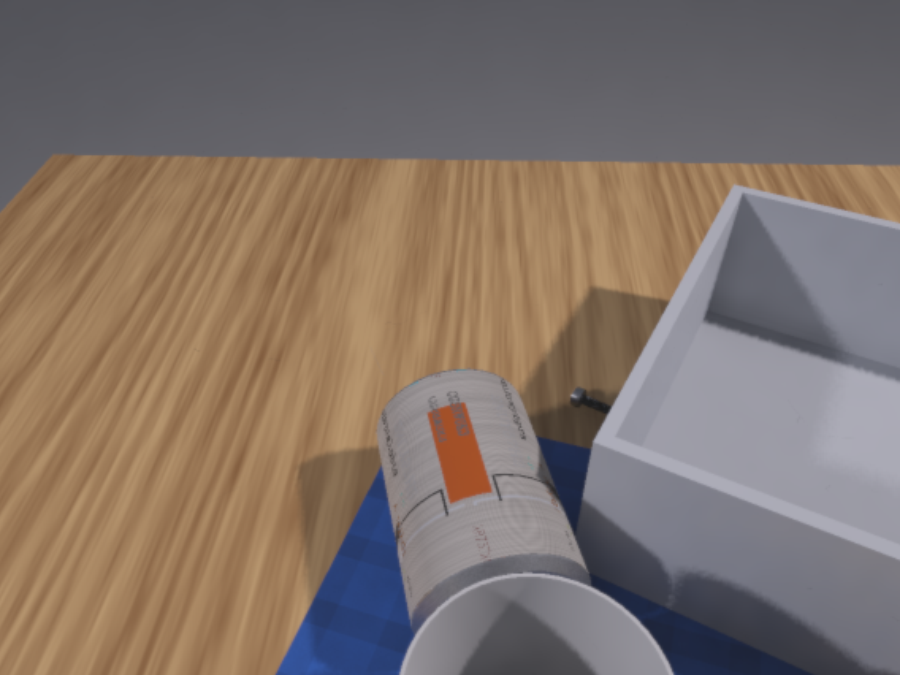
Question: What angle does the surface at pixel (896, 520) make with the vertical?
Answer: 90°

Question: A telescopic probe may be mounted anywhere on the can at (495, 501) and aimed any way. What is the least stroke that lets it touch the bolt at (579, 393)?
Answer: 5 cm

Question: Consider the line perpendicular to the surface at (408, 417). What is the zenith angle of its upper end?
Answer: 38°

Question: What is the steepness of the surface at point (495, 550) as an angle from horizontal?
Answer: 5°

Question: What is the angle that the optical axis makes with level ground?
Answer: 41°

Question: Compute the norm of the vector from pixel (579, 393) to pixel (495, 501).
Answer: 15 cm

